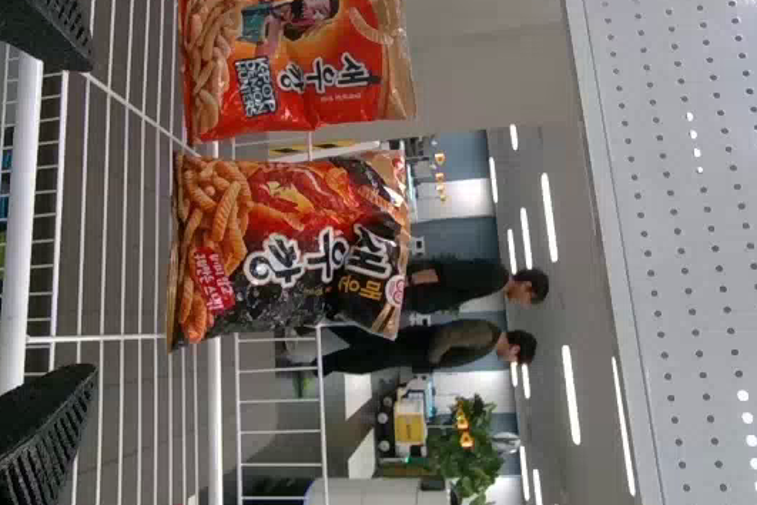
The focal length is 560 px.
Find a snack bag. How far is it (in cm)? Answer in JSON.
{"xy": [304, 53], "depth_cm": 49.7}
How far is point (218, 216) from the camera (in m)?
0.437
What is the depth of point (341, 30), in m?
0.482
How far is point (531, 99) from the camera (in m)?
1.944
